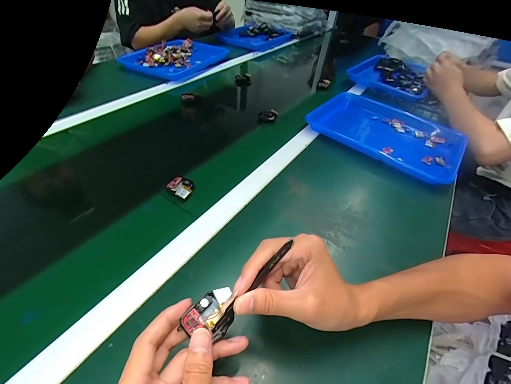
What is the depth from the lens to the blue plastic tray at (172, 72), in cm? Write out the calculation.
Edges: (117, 60), (229, 51)
Physical size across the view ≈ 40.0 cm
Size in the image = √((229 - 117)² + (60 - 51)²) = 112 px
Focal length ≈ 250 px
Distance from the camera = focal length · physical size / size in the image = 250 · 40.0 / 112 = 89.3 cm
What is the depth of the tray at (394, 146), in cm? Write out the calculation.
Edges: (311, 111), (460, 166)
Physical size across the view ≈ 39.5 cm
Size in the image = √((460 - 311)² + (166 - 111)²) = 159 px
Distance from the camera = focal length · physical size / size in the image = 250 · 39.5 / 159 = 62.1 cm
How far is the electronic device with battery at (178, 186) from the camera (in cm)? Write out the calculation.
Edges: (172, 179), (190, 193)
Physical size across the view ≈ 4.2 cm
Size in the image = √((190 - 172)² + (193 - 179)²) = 23 px
Distance from the camera = focal length · physical size / size in the image = 250 · 4.2 / 23 = 45.7 cm
